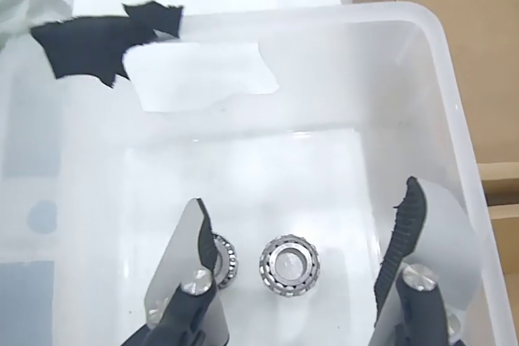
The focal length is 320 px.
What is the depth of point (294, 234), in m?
0.213
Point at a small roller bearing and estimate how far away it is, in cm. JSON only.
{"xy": [288, 265], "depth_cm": 19.8}
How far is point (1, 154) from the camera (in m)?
0.124
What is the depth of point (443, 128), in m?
0.133
